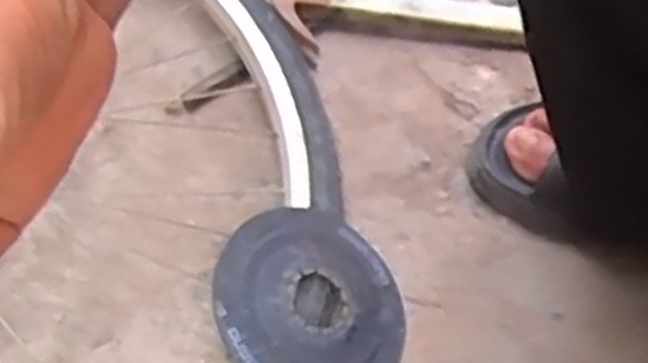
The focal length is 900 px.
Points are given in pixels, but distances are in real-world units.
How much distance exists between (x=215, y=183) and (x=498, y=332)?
222 mm

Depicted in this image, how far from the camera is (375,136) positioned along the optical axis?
0.681 meters

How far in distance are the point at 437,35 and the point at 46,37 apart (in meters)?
0.559

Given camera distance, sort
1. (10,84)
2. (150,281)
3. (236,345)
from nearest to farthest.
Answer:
(10,84)
(236,345)
(150,281)

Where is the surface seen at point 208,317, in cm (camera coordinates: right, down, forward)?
(-7.6, 9.0, 58.8)

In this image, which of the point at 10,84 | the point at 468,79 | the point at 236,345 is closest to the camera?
the point at 10,84

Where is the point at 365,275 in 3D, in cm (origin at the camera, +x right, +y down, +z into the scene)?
(2.7, 6.1, 58.6)

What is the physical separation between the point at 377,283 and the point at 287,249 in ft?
0.215

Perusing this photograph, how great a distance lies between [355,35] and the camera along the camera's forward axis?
72.3cm

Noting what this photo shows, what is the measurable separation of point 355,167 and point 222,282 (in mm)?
156

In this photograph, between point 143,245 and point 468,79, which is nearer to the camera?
point 143,245

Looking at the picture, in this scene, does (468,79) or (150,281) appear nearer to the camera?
(150,281)

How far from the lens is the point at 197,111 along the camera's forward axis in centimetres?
68.1

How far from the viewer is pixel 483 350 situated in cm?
59.0

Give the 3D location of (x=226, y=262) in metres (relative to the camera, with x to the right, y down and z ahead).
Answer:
(-0.060, 0.049, 0.546)

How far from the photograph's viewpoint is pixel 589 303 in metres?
0.608

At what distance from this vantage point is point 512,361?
586 mm

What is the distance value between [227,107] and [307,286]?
0.182 m

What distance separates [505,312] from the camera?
0.606 m

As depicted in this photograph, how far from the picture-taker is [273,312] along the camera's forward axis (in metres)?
0.545

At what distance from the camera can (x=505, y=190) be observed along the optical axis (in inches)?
25.13

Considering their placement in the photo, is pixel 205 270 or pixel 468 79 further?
pixel 468 79

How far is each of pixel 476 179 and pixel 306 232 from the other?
14.1cm
